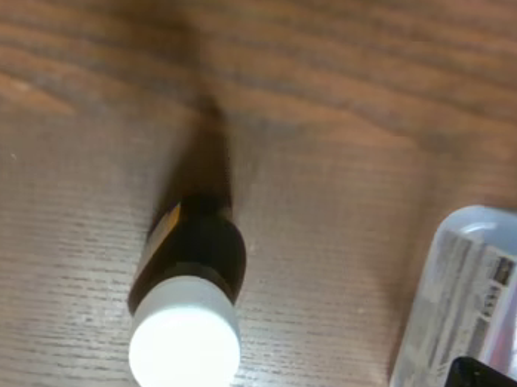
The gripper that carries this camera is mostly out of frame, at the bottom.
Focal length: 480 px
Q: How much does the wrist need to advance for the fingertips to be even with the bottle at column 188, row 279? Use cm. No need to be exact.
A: 4 centimetres
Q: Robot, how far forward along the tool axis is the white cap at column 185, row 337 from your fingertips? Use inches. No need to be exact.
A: 1 inch
